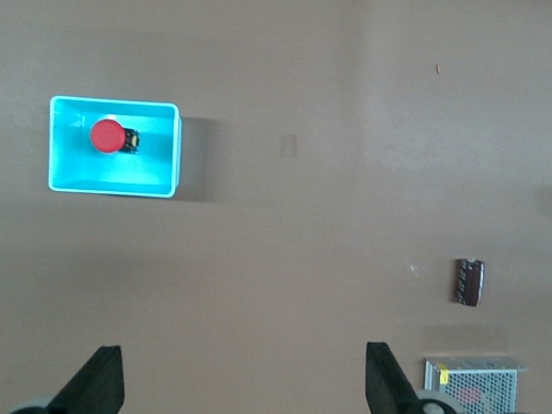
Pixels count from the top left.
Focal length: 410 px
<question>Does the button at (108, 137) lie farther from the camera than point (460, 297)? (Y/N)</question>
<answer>N</answer>
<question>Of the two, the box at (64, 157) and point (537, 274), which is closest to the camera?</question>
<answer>the box at (64, 157)</answer>
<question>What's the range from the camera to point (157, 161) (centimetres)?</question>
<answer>approx. 54.7 centimetres</answer>
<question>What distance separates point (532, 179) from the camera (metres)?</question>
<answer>approx. 0.581 metres</answer>
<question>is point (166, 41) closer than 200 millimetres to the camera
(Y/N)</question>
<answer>N</answer>
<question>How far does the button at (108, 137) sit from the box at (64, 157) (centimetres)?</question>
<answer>approx. 7.4 centimetres</answer>
